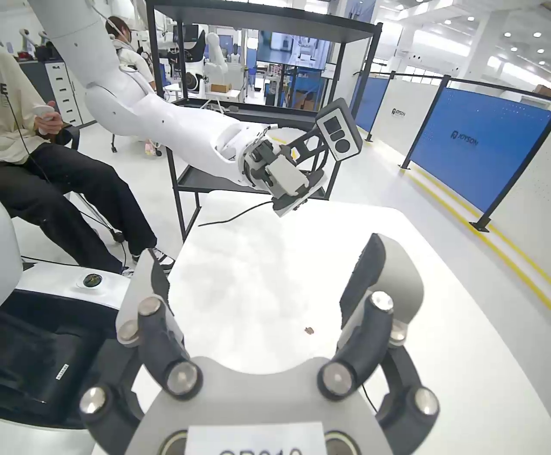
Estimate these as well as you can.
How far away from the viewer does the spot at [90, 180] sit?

Approximately 73.9 cm.

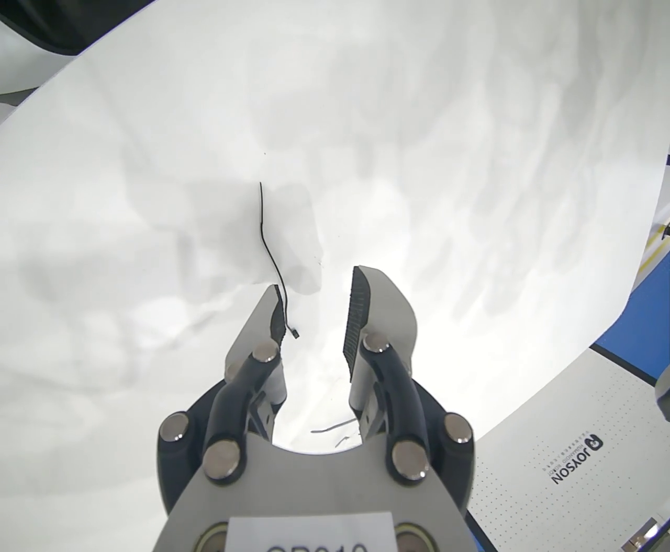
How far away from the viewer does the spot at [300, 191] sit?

Approximately 13.2 cm.

